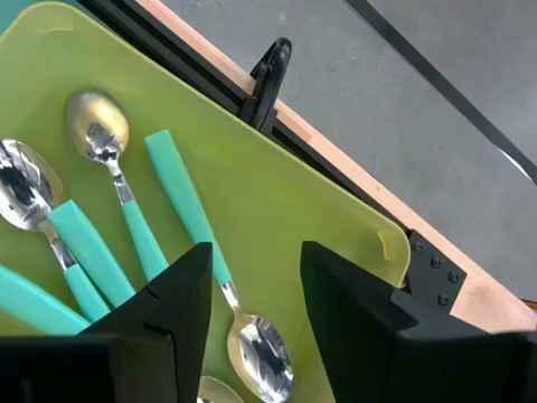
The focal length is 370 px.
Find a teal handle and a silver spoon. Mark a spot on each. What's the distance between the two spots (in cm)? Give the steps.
Teal handle: pixel (169, 166), depth: about 23.4 cm
Silver spoon: pixel (22, 183), depth: about 20.4 cm
Gap across the image: about 7.9 cm
Depth gap = 23.4 - 20.4 = 3.0 cm
Total distance = sqrt(gap across the image^2 + depth gap^2) = sqrt(7.9^2 + 3.0^2) = 8.5 cm
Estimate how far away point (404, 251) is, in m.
0.222
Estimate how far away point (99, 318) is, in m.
0.217
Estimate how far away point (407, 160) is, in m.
1.337
